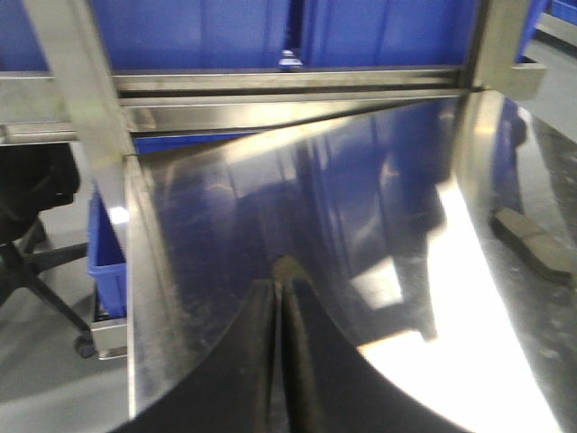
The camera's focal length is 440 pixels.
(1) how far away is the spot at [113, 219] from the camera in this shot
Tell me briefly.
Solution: The spot at [113, 219] sits 70.9 centimetres from the camera.
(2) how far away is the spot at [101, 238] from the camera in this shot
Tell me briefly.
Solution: The spot at [101, 238] sits 95.0 centimetres from the camera.
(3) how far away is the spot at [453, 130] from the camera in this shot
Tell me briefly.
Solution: The spot at [453, 130] sits 67.7 centimetres from the camera.
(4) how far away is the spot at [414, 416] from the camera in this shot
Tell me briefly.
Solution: The spot at [414, 416] sits 6.1 centimetres from the camera.
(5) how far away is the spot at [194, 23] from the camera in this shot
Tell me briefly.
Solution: The spot at [194, 23] sits 67.0 centimetres from the camera.
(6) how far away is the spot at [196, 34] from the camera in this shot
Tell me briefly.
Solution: The spot at [196, 34] sits 68.1 centimetres from the camera.
